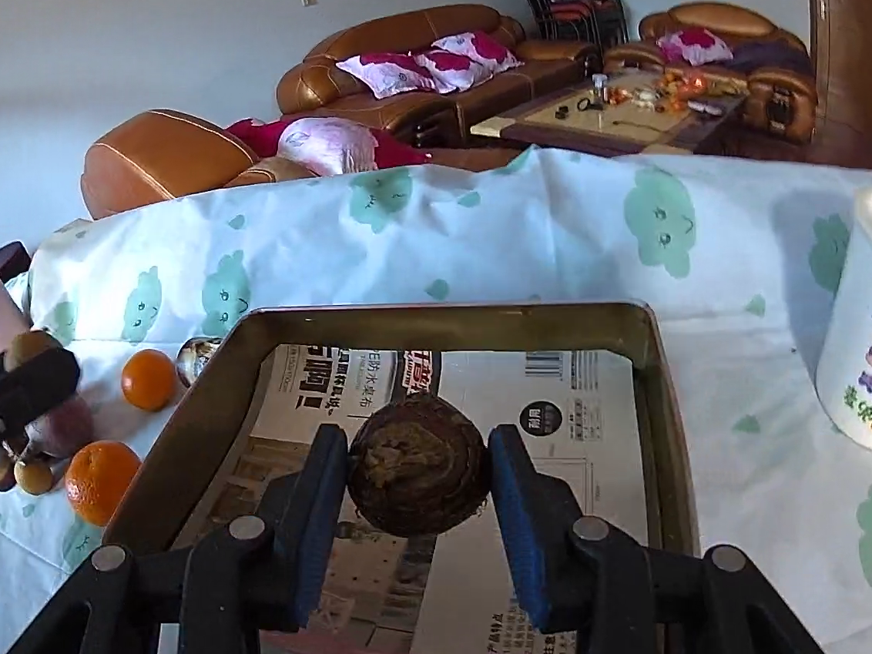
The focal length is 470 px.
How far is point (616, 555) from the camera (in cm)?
6.7
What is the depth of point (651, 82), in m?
1.815
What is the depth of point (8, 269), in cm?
130.0
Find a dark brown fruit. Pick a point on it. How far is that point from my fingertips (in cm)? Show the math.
Where the fingertips would meet: at (417, 446), depth ≈ 12.9 cm
Dark brown fruit: at (418, 461), depth ≈ 10.3 cm
Ahead = object depth - fingertip depth = 10.3 - 12.9 = -2.6 cm
Right of the fingertips ≈ 0.0 cm
Down from the fingertips ≈ -0.4 cm
Straight-line distance = √(ahead² + right² + down²) = √((-2.6)² + 0.0² + (-0.4)²) = 2.6 cm
